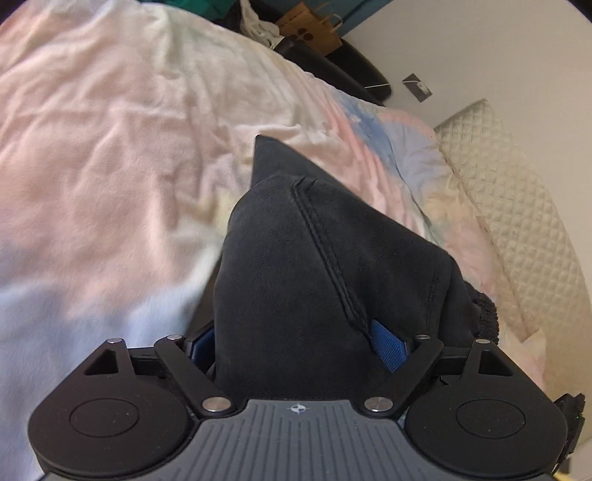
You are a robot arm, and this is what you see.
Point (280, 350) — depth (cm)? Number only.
11.3
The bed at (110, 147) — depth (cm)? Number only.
12.9
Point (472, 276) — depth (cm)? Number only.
59.6
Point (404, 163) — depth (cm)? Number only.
67.2
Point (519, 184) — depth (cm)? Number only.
81.4
